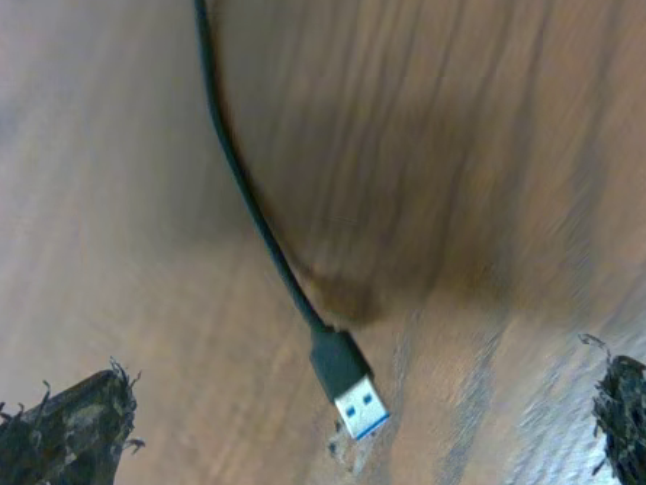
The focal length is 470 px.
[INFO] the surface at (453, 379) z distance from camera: 15.1 cm
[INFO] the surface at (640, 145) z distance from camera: 12.6 cm
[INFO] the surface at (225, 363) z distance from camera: 18.9 cm
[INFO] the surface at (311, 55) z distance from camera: 16.7 cm
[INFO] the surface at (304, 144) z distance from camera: 16.9 cm
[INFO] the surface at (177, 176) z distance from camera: 19.4 cm
